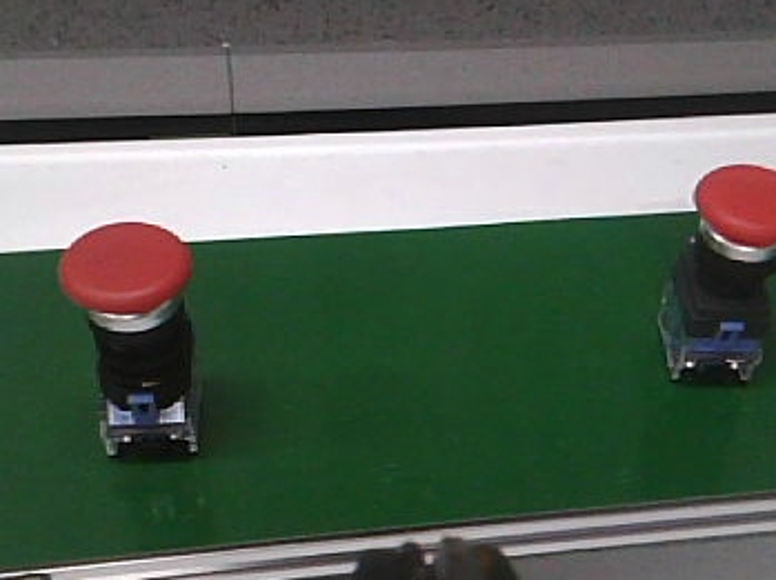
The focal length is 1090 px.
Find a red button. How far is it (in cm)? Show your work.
Position in the image: (123, 270)
Opposite edges: (61, 268), (190, 268)
Size in the image = 190 - 61 = 129 px
True size ≈ 3.6 cm
Distance = focal length × true size / size in the image = 1090 × 3.6 / 129 = 30.4 cm
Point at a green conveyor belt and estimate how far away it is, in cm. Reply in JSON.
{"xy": [463, 374], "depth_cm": 39.8}
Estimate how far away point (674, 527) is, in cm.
37.3
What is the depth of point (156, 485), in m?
0.356
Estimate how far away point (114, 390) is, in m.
0.336
